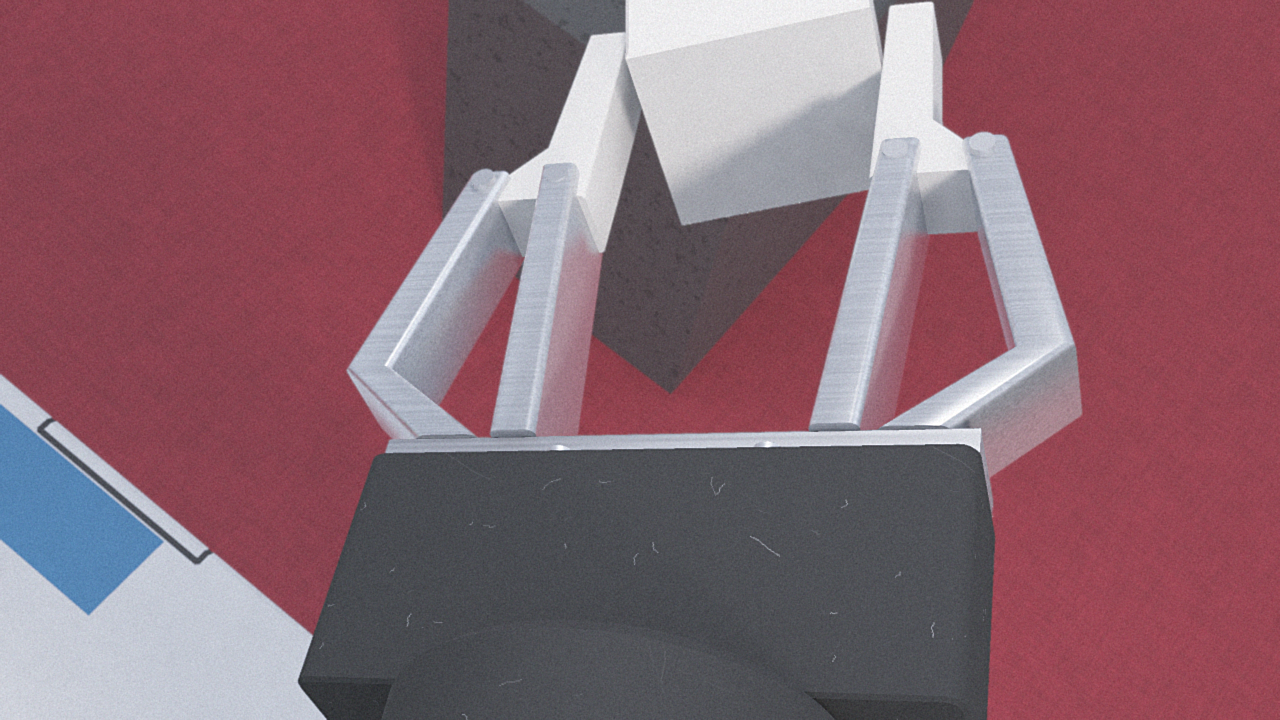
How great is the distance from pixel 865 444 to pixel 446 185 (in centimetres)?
128.9

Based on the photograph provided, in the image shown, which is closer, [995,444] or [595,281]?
[995,444]

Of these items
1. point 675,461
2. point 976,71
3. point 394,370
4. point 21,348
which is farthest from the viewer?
point 976,71

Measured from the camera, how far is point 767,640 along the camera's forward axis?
0.222 meters

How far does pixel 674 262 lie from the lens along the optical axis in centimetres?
133.5

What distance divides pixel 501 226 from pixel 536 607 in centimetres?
9.6

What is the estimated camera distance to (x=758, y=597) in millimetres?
227

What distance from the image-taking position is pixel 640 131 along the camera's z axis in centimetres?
122.9

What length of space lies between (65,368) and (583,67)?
1.236 m

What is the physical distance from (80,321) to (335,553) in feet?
1.069

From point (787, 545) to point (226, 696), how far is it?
39.2 cm

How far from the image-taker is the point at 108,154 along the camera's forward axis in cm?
155.8

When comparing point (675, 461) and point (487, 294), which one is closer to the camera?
point (675, 461)

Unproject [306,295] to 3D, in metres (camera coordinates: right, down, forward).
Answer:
(-0.312, -0.060, 1.516)

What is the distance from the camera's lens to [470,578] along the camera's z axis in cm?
24.3

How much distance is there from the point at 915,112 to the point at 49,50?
1.479 meters

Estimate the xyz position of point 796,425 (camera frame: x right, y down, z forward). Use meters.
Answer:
(0.147, 0.061, 1.519)

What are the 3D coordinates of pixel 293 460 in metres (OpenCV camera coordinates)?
(-0.308, 0.089, 1.441)

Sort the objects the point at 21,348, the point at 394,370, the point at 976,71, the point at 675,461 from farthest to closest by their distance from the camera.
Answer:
the point at 976,71, the point at 21,348, the point at 394,370, the point at 675,461

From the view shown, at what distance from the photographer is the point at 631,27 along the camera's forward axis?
1.003 feet

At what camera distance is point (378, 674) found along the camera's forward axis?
0.773ft

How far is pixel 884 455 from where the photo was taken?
0.779ft
